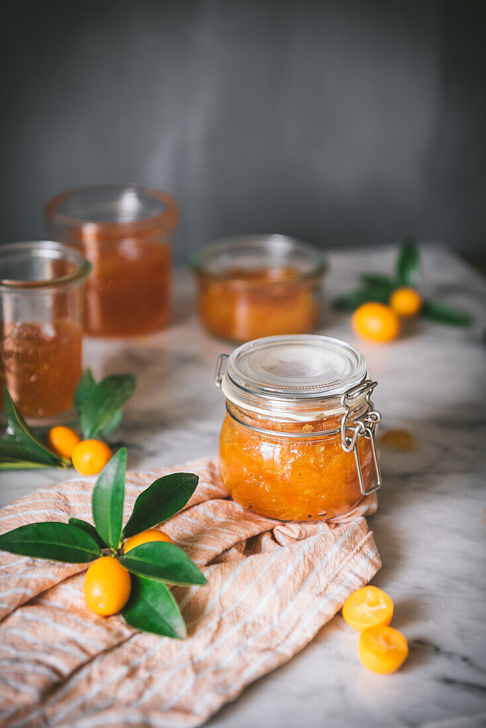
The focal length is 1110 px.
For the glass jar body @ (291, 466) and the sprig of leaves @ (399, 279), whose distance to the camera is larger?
sprig of leaves
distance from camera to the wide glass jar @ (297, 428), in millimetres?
597
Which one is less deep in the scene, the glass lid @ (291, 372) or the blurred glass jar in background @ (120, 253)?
glass lid
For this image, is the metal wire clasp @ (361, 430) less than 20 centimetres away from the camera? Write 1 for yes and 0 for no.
0
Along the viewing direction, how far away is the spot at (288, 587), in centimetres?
57.3
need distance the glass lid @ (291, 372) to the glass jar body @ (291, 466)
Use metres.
0.055
